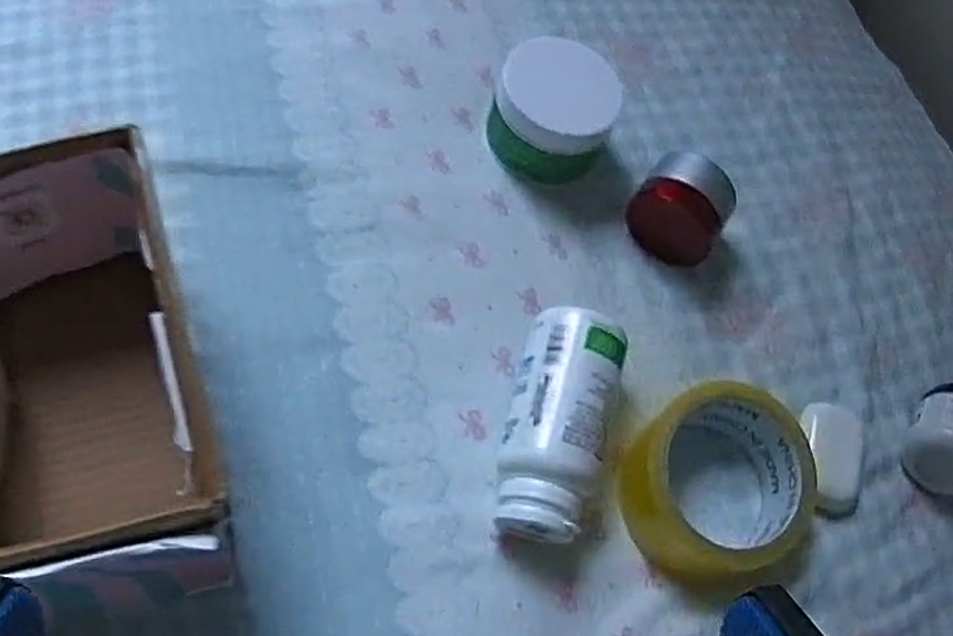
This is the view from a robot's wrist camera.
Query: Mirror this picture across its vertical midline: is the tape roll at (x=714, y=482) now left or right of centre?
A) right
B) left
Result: B
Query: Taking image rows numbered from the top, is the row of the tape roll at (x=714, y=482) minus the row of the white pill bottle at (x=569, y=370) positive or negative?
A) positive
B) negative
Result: A
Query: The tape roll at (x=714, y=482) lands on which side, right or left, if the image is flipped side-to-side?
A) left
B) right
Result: A
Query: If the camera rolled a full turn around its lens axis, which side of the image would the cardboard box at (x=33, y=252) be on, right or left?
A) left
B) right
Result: A
